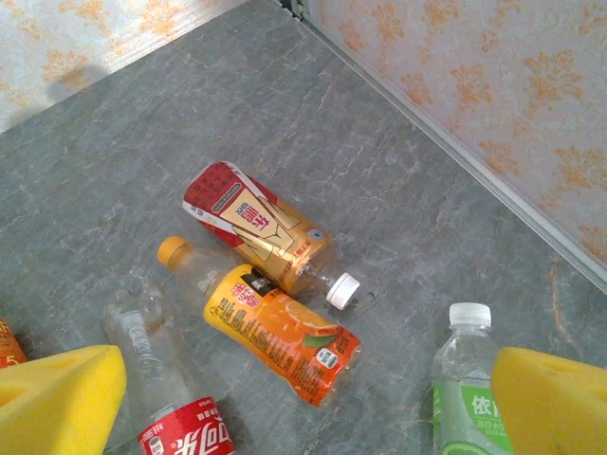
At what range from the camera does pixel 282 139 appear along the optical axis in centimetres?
44.4

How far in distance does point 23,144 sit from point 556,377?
60.2cm

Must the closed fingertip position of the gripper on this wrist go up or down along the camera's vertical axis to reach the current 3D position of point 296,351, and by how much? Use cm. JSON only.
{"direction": "down", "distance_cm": 6.1}

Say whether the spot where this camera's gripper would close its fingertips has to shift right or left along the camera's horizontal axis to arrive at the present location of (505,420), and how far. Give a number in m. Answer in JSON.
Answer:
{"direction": "right", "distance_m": 0.047}

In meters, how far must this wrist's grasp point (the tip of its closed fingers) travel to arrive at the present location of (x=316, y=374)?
0.196

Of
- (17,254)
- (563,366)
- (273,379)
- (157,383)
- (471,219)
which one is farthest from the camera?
(17,254)

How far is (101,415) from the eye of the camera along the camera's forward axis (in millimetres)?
84

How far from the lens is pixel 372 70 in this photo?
21.16 inches

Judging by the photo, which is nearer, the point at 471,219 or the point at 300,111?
the point at 471,219

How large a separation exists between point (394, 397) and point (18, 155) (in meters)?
0.530

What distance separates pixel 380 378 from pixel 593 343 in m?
0.188

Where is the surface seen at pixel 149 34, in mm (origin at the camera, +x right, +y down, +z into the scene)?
(-221, -266, 515)

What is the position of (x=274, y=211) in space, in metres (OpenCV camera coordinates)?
(-0.029, -0.011, 0.331)

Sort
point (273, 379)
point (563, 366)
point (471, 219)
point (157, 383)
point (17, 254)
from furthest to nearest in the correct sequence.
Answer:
point (17, 254), point (471, 219), point (273, 379), point (157, 383), point (563, 366)

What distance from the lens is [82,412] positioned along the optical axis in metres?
0.077

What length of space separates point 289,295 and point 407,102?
334 millimetres

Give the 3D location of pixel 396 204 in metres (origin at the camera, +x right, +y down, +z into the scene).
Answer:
(0.095, -0.021, 0.394)

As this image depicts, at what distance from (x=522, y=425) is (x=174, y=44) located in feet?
1.965

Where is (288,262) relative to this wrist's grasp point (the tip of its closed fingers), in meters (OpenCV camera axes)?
(-0.016, -0.004, 0.219)

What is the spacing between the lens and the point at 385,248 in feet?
1.228

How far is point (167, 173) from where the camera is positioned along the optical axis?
1.440 feet

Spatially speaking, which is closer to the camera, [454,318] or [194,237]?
[454,318]

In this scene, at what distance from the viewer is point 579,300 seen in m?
0.336

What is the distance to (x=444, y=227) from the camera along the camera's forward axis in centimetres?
37.8

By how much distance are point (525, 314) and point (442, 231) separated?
0.105 metres

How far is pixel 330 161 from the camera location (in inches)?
16.72

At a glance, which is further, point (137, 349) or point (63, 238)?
point (63, 238)
